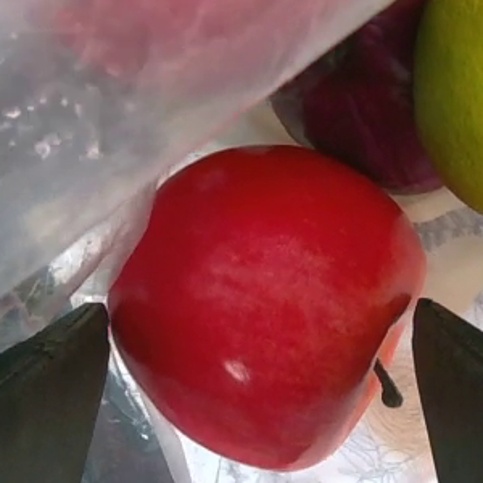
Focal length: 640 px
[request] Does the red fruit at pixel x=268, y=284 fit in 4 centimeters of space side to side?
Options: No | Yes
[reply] No
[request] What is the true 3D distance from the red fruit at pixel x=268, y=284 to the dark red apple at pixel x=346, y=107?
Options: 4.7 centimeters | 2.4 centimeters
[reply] 4.7 centimeters
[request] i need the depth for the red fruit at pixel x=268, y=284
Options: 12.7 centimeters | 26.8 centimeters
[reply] 12.7 centimeters
